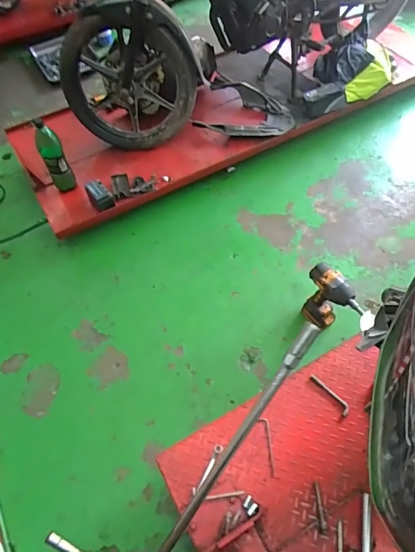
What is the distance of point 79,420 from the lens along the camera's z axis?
134.5 centimetres

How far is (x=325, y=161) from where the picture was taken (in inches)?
76.00

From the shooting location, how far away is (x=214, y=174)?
1.815 metres

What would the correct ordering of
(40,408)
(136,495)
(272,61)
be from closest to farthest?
1. (136,495)
2. (40,408)
3. (272,61)

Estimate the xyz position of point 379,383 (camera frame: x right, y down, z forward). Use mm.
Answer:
(196, 123, 453)

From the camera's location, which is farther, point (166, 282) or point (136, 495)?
point (166, 282)

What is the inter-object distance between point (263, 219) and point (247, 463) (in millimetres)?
1017

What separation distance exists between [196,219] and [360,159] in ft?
2.897

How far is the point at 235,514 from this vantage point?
1.029m

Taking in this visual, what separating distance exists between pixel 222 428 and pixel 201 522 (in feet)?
0.778

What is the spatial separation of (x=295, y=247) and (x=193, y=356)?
62.9 centimetres

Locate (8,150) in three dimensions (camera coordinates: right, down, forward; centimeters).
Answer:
(-98.5, -62.0, 196.3)

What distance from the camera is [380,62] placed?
1.848 metres

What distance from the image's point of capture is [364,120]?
6.675 ft

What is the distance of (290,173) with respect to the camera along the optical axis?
188.1 cm

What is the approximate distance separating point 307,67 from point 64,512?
2208mm

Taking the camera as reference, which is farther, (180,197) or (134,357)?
(180,197)

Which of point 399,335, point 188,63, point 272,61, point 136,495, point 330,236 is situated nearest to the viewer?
point 399,335

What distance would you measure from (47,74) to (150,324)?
1812 mm

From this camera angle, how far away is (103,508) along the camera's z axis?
118.8 cm

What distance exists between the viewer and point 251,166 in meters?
1.898

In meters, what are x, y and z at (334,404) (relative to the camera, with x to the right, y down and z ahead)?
(0.372, 0.375, 1.162)

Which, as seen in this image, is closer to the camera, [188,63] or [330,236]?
[188,63]
